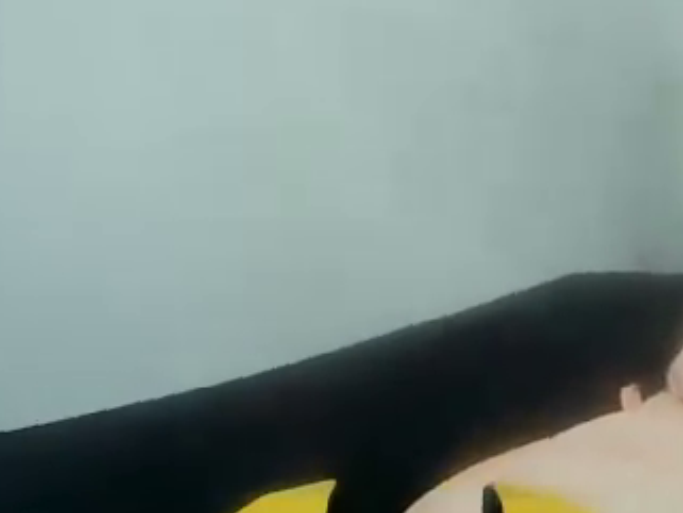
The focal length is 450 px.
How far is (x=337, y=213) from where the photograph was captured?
0.541m

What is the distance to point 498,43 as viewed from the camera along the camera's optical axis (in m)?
0.633

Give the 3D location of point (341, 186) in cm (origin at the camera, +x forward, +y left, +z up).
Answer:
(54.2, 0.1, 8.5)

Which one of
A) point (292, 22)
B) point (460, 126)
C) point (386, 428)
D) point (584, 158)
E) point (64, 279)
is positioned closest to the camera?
point (386, 428)

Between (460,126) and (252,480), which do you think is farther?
(460,126)

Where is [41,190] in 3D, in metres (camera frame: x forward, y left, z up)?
(0.405, 0.328, 0.075)

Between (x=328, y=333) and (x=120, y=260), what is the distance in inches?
10.18

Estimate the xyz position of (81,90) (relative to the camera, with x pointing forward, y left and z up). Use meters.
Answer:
(0.418, 0.296, 0.185)

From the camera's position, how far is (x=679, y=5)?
869 mm

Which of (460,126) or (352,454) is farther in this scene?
(460,126)

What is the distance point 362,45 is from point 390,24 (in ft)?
0.194

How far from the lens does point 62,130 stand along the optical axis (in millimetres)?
412

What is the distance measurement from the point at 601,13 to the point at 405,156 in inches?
23.92

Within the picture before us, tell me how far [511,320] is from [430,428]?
261mm

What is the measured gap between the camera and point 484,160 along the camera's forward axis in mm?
623

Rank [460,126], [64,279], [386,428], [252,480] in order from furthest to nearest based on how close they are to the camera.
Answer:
[460,126] → [64,279] → [386,428] → [252,480]

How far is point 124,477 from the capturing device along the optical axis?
26.7 cm

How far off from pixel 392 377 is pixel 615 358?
0.194 meters

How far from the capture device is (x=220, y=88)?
48.2 cm

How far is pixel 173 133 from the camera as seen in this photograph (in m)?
0.463

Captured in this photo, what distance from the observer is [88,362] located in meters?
0.425

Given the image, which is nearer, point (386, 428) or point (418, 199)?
point (386, 428)

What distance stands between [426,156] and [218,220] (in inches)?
11.20
